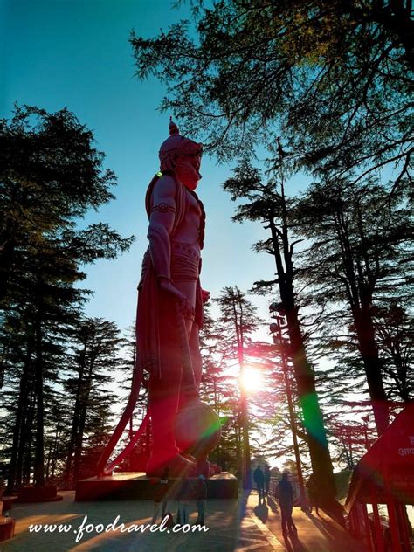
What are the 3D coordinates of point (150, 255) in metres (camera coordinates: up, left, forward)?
(0.43, 1.19, 7.73)

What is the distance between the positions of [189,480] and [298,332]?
567 cm

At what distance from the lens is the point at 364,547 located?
5.75m

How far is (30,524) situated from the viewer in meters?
5.62

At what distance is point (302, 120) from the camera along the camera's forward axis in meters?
5.96

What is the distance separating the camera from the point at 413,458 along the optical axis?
2.88 meters

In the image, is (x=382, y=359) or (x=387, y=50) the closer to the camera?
(x=387, y=50)

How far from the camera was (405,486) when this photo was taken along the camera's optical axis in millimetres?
2939

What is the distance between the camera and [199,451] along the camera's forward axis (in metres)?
6.01

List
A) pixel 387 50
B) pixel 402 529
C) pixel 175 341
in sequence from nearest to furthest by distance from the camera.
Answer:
1. pixel 402 529
2. pixel 387 50
3. pixel 175 341

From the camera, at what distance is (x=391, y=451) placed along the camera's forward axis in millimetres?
2994

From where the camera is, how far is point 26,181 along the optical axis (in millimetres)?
8852

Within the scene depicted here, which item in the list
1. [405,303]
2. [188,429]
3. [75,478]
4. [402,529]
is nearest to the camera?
[402,529]

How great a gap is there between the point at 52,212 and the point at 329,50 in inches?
332

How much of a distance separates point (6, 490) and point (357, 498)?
1845 centimetres

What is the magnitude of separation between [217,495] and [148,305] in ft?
15.9

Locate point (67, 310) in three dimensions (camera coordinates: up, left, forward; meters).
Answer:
(-1.78, 7.17, 18.88)

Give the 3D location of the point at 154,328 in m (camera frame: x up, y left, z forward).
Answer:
(-1.05, 1.05, 7.29)

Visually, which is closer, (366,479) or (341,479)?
(366,479)

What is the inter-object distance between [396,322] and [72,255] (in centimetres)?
1105

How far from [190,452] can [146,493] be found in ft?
7.48

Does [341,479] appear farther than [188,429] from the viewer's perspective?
Yes

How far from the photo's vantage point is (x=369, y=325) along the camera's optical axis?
12.5 m
